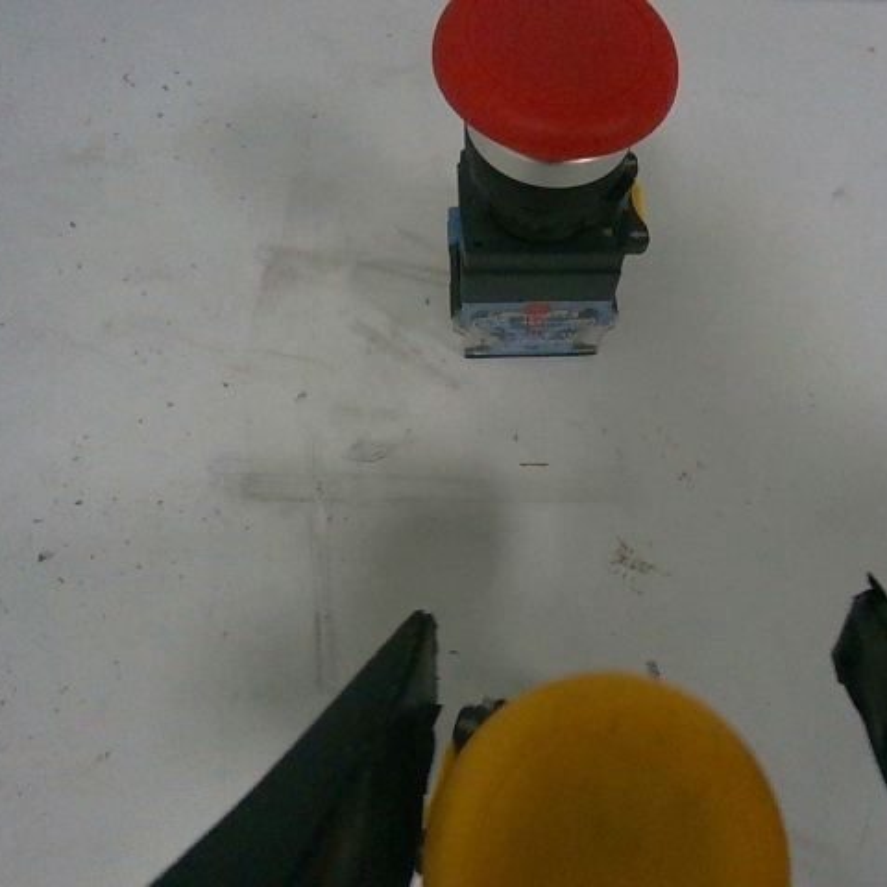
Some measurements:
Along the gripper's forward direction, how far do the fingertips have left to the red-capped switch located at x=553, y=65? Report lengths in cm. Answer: 5.0 centimetres
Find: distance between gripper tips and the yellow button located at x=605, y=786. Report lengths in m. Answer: 0.030 metres
